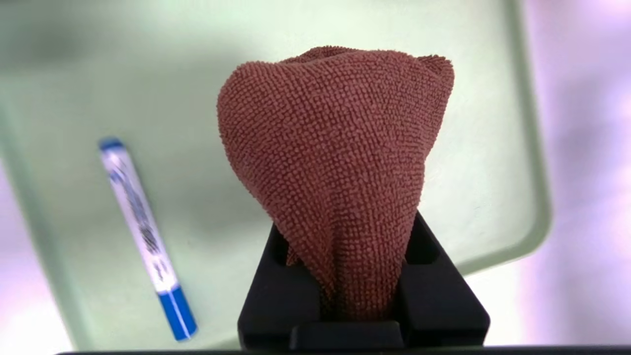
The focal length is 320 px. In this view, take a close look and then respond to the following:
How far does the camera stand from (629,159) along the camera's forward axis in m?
0.301

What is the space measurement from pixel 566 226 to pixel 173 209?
34.4cm

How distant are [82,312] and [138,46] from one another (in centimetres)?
19.2

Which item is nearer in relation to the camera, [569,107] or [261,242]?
[261,242]

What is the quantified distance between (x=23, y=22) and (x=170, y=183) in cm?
13.6

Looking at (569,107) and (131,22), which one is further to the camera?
(569,107)

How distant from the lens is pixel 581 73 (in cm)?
28.7

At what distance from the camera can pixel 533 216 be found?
0.282 metres

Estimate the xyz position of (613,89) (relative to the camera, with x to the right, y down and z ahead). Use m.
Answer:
(0.278, -0.084, 0.294)

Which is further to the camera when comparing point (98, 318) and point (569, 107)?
point (569, 107)

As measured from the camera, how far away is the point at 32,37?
207 millimetres

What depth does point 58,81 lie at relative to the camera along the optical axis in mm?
212

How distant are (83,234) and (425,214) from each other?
25.9 cm

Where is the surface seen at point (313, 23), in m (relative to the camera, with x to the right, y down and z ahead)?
(-0.001, -0.118, 0.240)

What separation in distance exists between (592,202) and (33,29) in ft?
1.546

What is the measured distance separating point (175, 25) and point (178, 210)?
0.131m

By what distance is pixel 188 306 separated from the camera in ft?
0.742

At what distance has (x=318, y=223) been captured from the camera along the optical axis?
7.8 centimetres

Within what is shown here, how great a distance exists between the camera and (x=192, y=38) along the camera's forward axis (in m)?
0.225

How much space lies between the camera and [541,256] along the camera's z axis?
0.290m

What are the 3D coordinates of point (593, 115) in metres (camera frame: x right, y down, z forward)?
(0.259, -0.059, 0.292)
